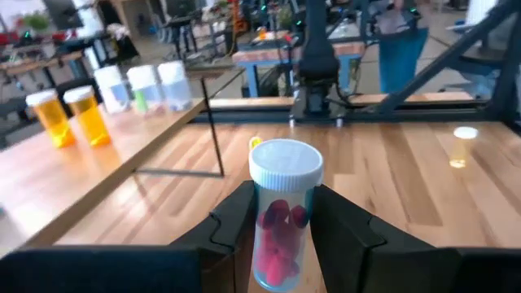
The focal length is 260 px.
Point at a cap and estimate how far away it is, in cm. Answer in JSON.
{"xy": [286, 161], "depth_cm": 9.8}
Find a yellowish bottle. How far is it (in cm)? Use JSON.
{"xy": [42, 100], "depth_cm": 28.7}
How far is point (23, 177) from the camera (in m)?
0.26
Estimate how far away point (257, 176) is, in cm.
9.7
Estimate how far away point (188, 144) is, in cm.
61.5
